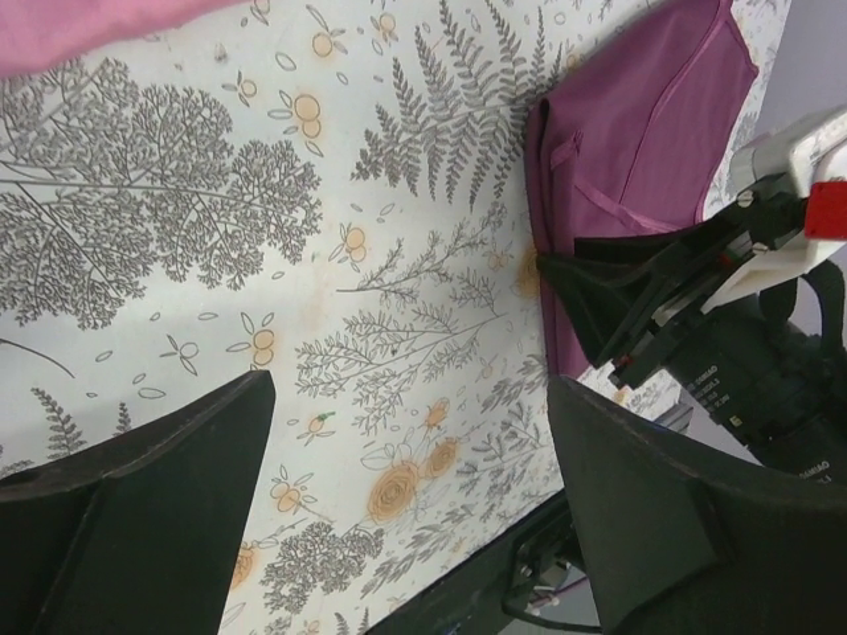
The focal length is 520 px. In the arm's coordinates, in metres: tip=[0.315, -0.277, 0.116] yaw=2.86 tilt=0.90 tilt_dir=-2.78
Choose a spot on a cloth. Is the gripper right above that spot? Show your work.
Cloth: at (627, 139)
Spot straight below the gripper: (246, 304)
Error right in the picture ~ 0.289 m
Error up in the picture ~ 0.056 m
Picture right, in the arm's axes = (cos(yaw), sin(yaw)) = (cos(2.86), sin(2.86)) = (-0.961, 0.278)
Picture up, in the arm's axes = (-sin(yaw), cos(yaw)) = (-0.278, -0.961)
Move = error right * picture right + error up * picture up = 0.289 * (-0.961, 0.278) + 0.056 * (-0.278, -0.961) = (-0.293, 0.027) m
Goal = tip + move = (0.315, -0.277) + (-0.293, 0.027) = (0.022, -0.250) m
Distance to move = sqrt((-0.293)**2 + 0.027**2) = 0.294 m
Lined up (within 0.02 m)? 0.294 >= 0.02, so no
